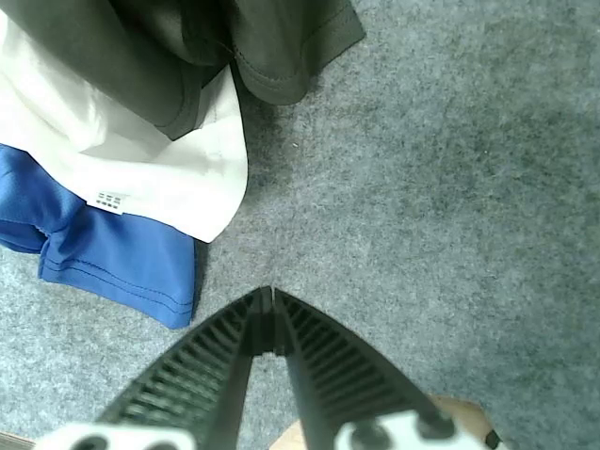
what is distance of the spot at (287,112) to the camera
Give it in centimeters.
24.1

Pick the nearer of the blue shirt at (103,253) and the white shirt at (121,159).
white shirt

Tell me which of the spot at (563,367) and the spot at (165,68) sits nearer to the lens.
spot at (165,68)

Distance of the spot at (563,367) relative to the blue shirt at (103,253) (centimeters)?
26.8

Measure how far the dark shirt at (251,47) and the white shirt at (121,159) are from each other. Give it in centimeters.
7.4

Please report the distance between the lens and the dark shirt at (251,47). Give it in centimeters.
18.7

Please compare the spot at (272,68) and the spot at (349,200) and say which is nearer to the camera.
spot at (272,68)

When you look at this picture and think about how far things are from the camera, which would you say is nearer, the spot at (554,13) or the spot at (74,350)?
spot at (554,13)

